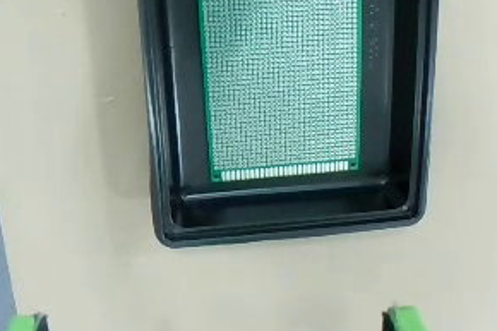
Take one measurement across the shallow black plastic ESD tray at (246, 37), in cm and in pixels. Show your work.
Physical span: about 13.3 cm
Edge pixels: (143, 45), (434, 23)
Apparent span = sqrt((434 - 143)^2 + (45 - 23)^2) = 292 px
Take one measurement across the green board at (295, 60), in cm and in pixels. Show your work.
Physical span: about 7.9 cm
Edge pixels: (204, 66), (361, 57)
Apparent span = sqrt((361 - 204)^2 + (66 - 57)^2) = 157 px
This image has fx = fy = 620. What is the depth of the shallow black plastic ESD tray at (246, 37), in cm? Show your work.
Depth = focal length * physical span / apparent span = 620 * 13.3 / 292 = 28.2 cm
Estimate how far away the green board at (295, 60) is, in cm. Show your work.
Depth = focal length * physical span / apparent span = 620 * 7.9 / 157 = 31.2 cm
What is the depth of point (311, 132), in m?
0.32
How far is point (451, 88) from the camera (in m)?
0.31
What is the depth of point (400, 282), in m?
0.36
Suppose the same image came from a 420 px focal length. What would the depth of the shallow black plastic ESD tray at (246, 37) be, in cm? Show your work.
Depth = focal length * physical span / apparent span = 420 * 13.3 / 292 = 19.1 cm
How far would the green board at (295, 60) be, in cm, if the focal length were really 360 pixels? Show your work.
Depth = focal length * physical span / apparent span = 360 * 7.9 / 157 = 18.1 cm
